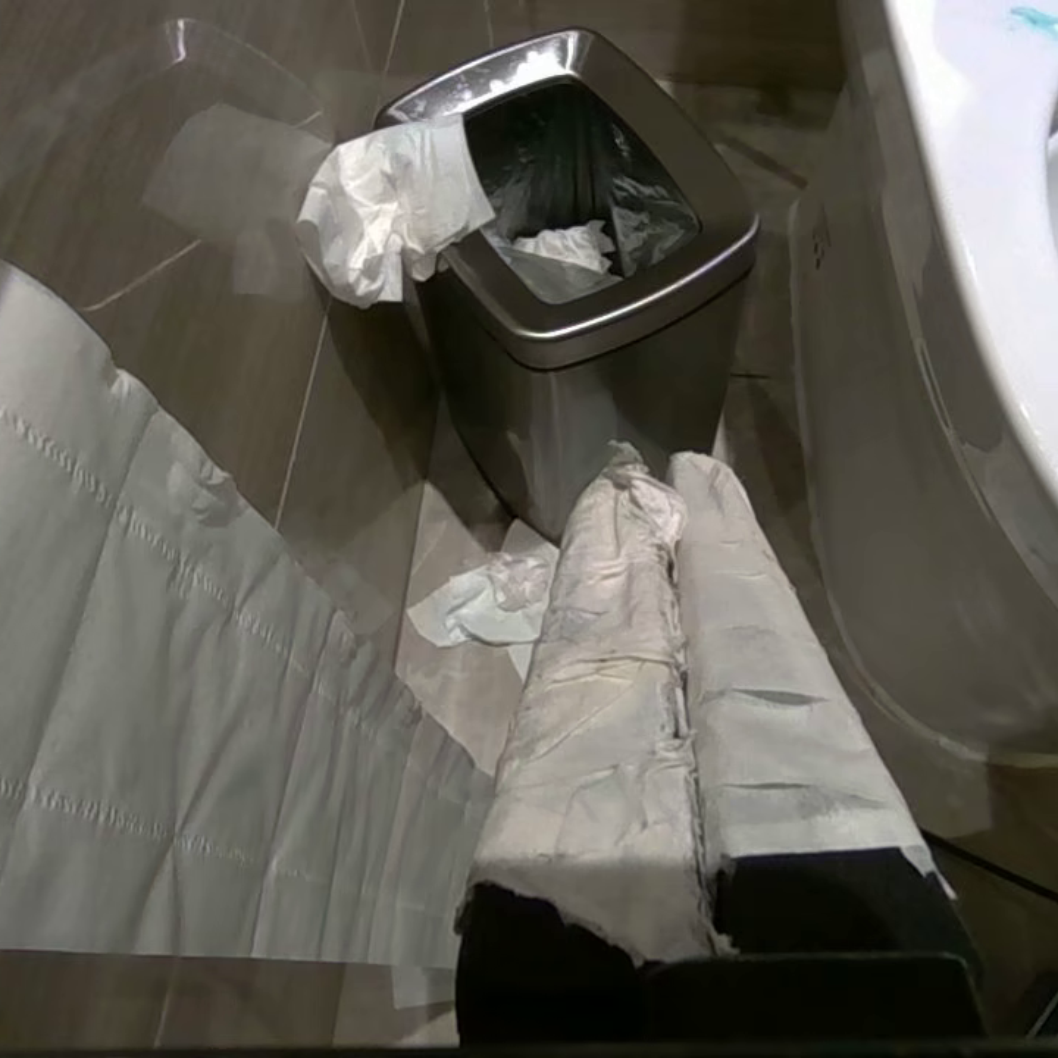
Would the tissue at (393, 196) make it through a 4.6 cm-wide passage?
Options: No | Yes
No
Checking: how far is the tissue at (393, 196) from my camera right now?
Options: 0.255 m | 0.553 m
0.553 m
